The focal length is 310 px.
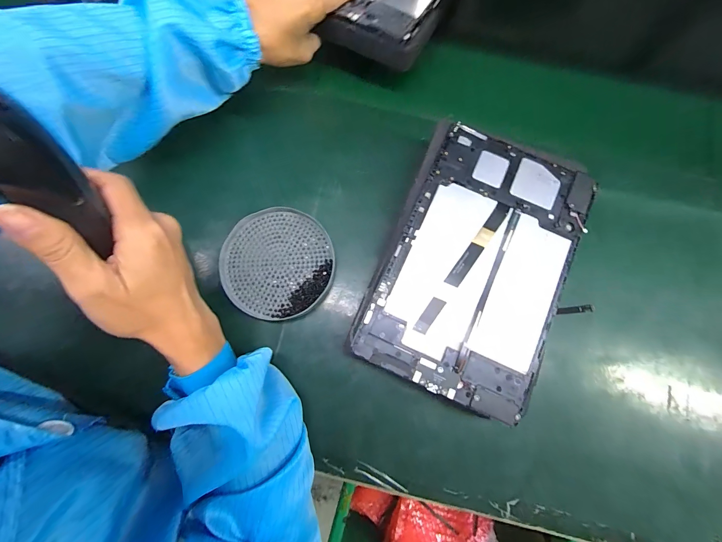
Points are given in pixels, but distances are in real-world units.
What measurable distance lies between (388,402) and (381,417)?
0.63 inches

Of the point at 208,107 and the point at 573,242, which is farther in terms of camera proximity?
the point at 208,107

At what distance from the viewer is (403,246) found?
0.290m

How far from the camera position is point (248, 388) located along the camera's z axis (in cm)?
22.6

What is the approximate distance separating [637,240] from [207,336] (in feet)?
1.428

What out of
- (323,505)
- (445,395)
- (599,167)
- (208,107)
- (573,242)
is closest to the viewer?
(445,395)

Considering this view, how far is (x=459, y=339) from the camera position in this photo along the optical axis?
10.88 inches

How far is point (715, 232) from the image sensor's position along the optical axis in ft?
1.107

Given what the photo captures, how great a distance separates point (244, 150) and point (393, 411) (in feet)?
1.088

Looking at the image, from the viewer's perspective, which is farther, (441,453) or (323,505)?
(323,505)

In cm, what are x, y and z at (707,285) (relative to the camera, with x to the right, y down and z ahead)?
(35.5, 1.4, 32.2)

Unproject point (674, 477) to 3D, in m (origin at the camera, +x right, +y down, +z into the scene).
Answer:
(0.311, 0.205, 0.312)

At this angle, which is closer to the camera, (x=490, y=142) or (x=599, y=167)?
(x=490, y=142)

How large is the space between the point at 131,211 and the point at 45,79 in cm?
13.6

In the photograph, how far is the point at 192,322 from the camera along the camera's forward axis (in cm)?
22.8

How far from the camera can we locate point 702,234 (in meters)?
0.337

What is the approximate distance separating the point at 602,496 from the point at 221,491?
346mm

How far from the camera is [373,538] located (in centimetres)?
57.1

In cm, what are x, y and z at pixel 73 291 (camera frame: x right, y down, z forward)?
(-16.1, 1.1, 17.6)

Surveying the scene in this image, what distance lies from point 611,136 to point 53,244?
20.08 inches

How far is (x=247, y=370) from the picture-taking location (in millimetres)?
231

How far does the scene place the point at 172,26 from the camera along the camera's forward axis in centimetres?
25.1

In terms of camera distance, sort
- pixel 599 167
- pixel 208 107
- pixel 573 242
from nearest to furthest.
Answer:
pixel 573 242 → pixel 208 107 → pixel 599 167
